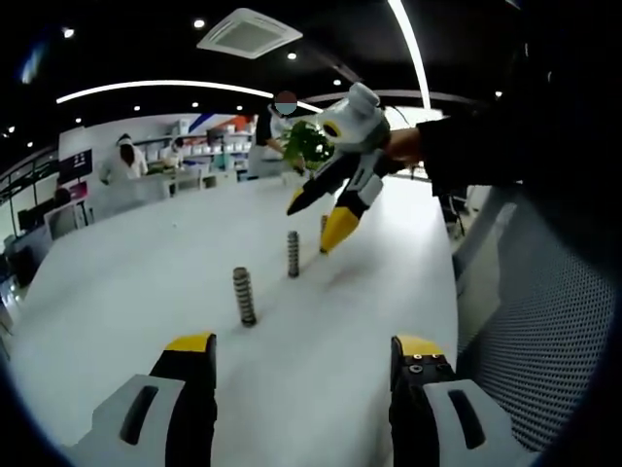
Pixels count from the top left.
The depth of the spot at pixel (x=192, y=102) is 319.8 cm.
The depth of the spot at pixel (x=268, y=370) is 13.4 cm.
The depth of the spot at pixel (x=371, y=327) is 17.8 cm.
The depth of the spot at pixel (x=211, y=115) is 363.7 cm.
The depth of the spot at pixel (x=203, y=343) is 8.7 cm.
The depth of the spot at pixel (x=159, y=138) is 298.9 cm.
